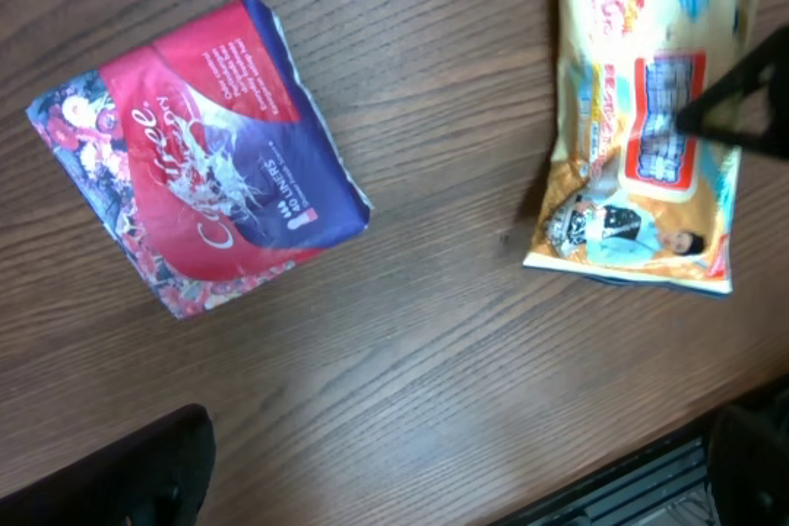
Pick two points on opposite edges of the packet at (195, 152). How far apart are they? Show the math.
Physical size ~ 12.5 cm
Opposite edges: (142, 47), (260, 282)
Size in the image = sqrt((260 - 142)**2 + (282 - 47)**2) = 263 px
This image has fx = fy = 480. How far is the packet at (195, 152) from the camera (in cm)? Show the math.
Depth = focal length * physical size / size in the image = 480 * 12.5 / 263 = 22.8 cm
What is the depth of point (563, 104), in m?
0.324
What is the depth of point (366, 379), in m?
0.352
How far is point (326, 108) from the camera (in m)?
0.298
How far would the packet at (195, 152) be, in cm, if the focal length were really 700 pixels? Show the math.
Depth = focal length * physical size / size in the image = 700 * 12.5 / 263 = 33.3 cm
